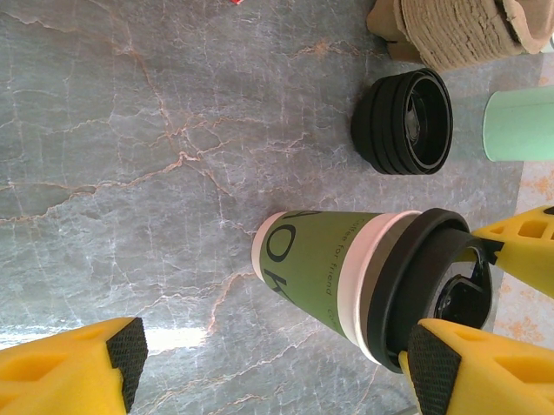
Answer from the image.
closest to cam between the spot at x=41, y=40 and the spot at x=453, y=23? the spot at x=41, y=40
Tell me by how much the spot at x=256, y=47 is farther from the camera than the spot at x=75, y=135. ~6.4 centimetres
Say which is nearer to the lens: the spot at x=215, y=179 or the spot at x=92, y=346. the spot at x=92, y=346
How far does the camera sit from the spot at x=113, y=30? ~18.3 centimetres
